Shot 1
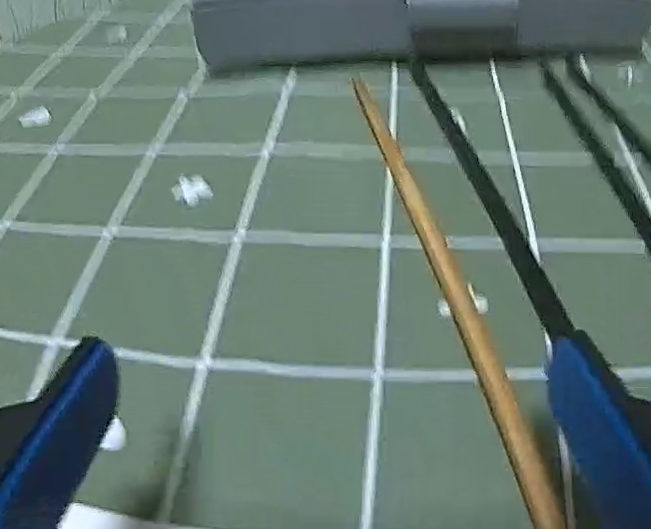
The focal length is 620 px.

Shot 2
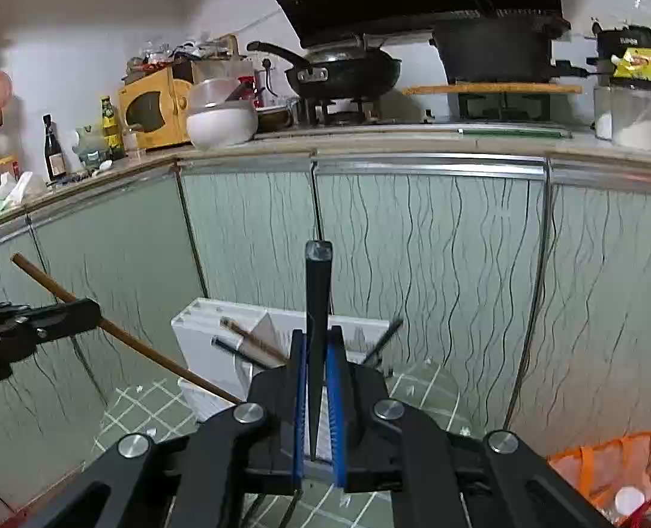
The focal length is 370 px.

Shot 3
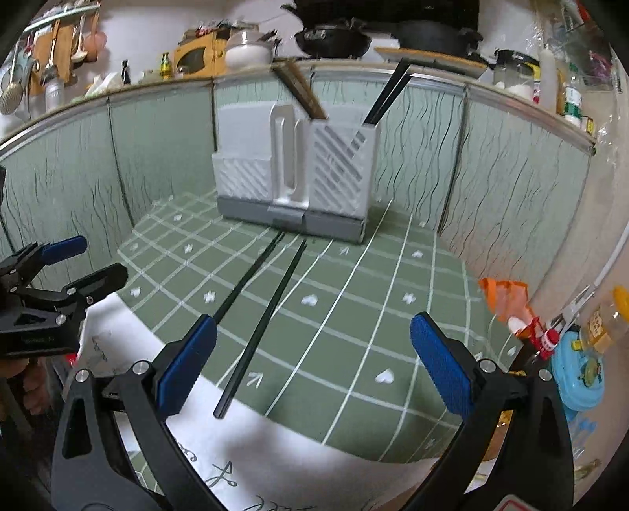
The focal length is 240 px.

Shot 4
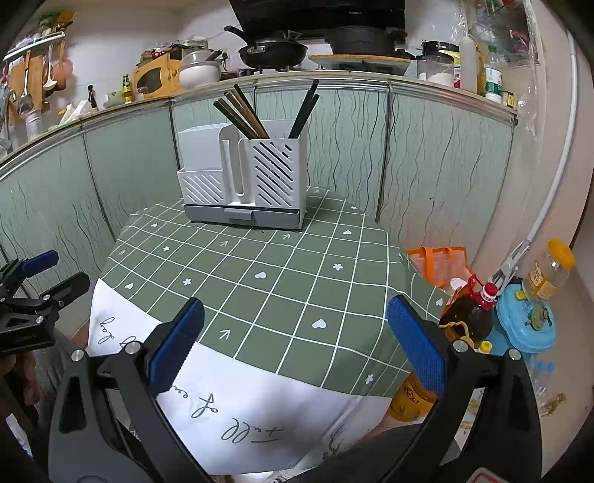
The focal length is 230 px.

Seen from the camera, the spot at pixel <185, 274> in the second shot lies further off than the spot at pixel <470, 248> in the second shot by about 42.5 centimetres.
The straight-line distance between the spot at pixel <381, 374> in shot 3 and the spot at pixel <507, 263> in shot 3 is 67.8 centimetres.
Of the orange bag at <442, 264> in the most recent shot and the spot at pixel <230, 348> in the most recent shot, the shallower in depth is the spot at pixel <230, 348> in the most recent shot.
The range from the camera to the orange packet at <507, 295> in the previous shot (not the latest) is 51.2 centimetres.
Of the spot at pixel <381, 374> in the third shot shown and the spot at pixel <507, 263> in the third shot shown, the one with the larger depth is the spot at pixel <507, 263> in the third shot shown.
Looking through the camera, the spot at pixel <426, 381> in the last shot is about 6.4 centimetres away.
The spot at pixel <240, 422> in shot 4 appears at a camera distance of 15.5 centimetres.
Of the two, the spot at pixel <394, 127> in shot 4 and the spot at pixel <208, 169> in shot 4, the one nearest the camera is the spot at pixel <208, 169> in shot 4.
